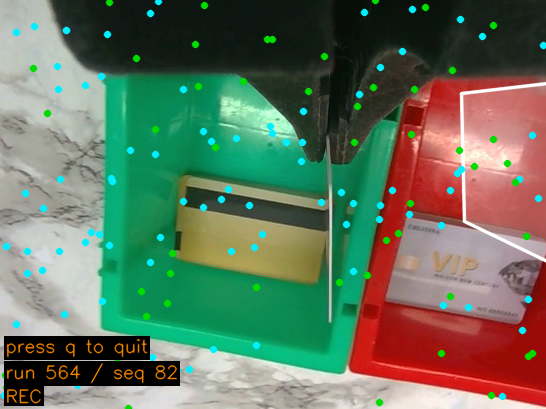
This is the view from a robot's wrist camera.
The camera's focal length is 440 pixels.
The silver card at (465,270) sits 0.245 meters from the camera.
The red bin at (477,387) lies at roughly 0.202 meters from the camera.
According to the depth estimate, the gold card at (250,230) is 0.259 meters from the camera.
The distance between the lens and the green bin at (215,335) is 0.210 meters.
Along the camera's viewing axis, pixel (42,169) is 0.285 meters out.
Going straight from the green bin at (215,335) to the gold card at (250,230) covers 0.069 meters.
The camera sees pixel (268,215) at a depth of 0.256 meters.
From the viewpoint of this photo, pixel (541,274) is 0.239 meters away.
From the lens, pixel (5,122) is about 0.280 meters away.
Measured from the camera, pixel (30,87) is 0.272 meters away.
